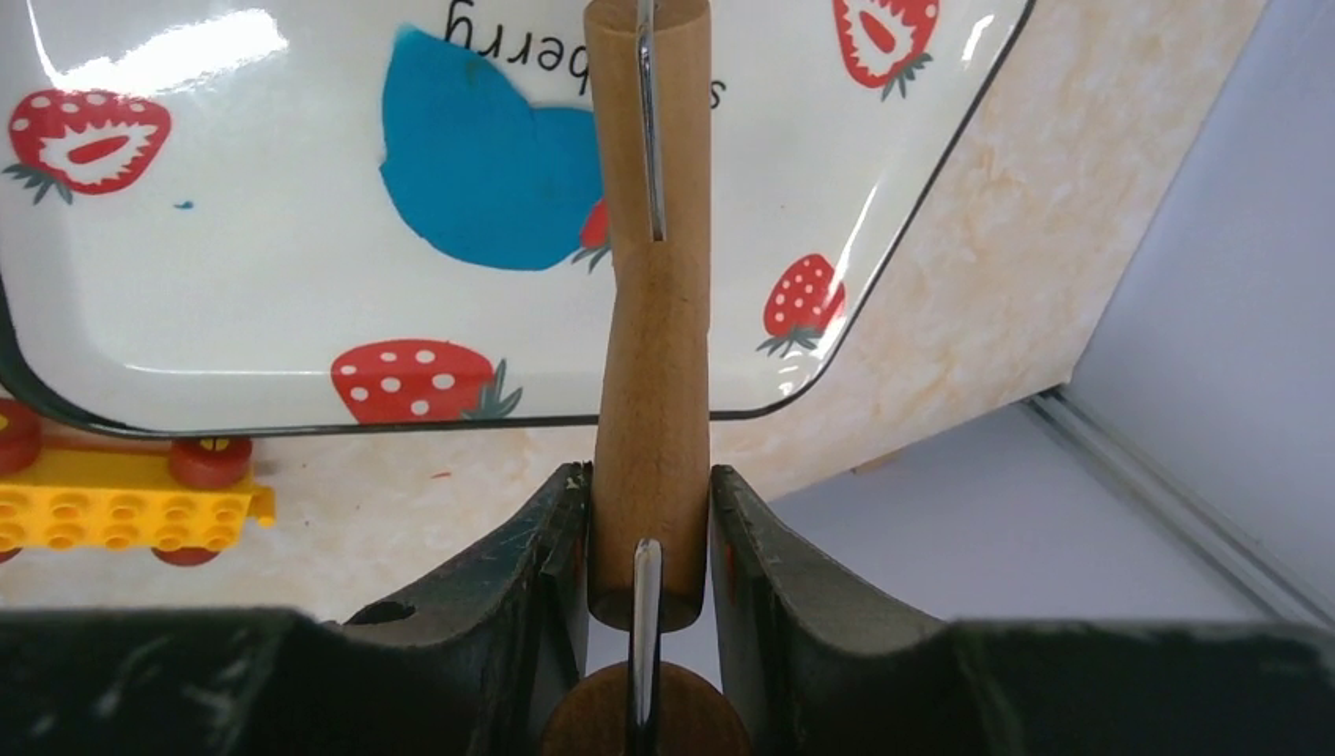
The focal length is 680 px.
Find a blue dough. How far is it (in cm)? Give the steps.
Pixel: (488, 172)
Edges: (383, 117), (588, 213)
Size in pixels = sqrt((588 - 383)^2 + (213 - 117)^2) = 226 px
Physical size: about 8.2 cm
Distance = focal length * physical size / size in pixels = 680 * 8.2 / 226 = 24.7 cm
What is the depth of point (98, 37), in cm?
18.3
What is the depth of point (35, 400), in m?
0.224
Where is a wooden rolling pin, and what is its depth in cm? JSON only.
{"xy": [650, 452], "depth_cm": 13.2}
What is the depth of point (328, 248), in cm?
24.5
